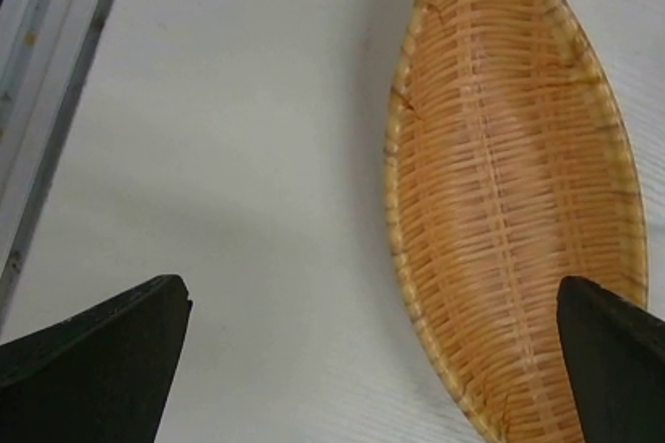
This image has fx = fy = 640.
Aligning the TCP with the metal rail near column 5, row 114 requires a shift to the left.
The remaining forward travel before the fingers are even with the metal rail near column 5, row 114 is 0.140 m.
